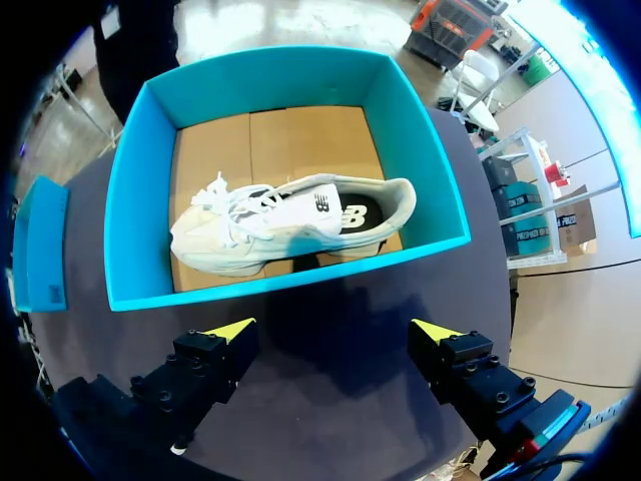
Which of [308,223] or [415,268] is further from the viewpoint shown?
[415,268]

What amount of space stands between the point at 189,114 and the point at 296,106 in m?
0.192

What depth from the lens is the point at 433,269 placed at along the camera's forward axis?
33.5 centimetres

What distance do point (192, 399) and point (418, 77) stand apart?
257.2 cm

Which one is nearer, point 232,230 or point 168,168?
point 232,230

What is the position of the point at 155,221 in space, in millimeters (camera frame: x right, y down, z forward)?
(-242, -33, 209)

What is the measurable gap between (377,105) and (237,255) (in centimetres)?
31.4

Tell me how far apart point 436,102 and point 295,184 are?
217.9 centimetres

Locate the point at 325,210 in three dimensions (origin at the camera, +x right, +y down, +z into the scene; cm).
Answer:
(-0.9, -3.3, 19.3)

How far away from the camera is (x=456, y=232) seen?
0.677 feet

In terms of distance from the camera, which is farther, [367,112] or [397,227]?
[367,112]

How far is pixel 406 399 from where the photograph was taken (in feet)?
0.960

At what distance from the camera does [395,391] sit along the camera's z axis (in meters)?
0.291

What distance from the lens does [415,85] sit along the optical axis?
152.8 centimetres

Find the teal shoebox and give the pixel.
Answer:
(131, 200)

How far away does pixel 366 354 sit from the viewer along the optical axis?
0.290 m

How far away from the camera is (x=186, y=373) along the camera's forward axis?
0.168 feet

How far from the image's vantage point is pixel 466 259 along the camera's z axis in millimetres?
357
